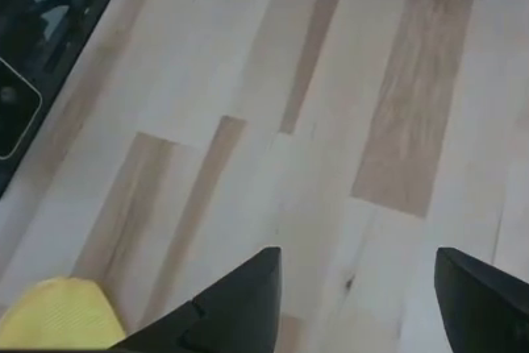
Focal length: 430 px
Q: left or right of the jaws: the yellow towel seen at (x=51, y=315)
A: Left.
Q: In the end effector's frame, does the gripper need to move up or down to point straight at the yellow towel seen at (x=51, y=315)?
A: Down.
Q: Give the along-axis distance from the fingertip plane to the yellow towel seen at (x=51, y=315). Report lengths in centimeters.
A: ~8.0cm.
